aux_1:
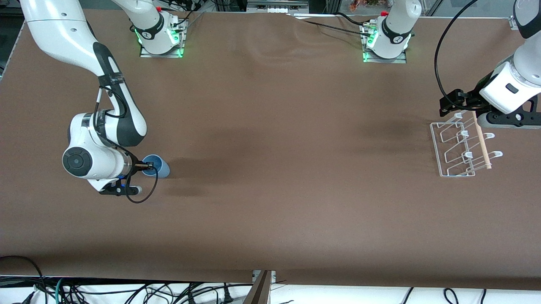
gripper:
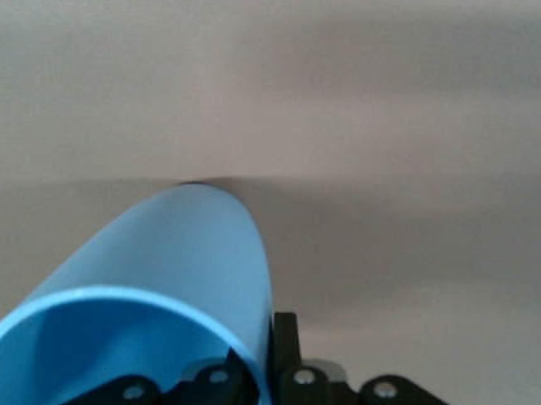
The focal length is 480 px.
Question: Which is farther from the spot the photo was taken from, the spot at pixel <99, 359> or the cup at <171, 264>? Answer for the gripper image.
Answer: The spot at pixel <99, 359>.

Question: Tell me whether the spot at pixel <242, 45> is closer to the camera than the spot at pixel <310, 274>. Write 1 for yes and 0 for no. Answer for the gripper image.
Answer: 1

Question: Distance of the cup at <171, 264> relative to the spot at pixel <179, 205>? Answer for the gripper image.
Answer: 4.7 centimeters.

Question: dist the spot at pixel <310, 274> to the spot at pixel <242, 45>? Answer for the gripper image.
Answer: 11.0 centimeters.

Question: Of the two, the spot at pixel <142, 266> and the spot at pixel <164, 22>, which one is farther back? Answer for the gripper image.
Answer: The spot at pixel <164, 22>.

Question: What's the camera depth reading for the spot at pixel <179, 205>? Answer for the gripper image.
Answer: 18.1 centimeters.

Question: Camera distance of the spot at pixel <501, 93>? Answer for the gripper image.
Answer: 19.1 centimeters.

